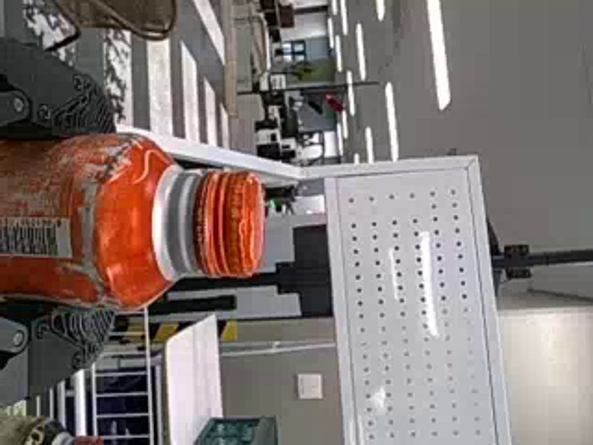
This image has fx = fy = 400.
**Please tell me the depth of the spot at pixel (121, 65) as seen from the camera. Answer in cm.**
269.4

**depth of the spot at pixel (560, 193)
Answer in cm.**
247.8

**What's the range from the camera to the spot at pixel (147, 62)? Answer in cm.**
318.3

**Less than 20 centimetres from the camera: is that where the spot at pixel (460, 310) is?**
nope

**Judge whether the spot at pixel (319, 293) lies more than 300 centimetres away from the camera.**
nope

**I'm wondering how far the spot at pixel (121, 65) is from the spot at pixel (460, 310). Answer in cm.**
287.6

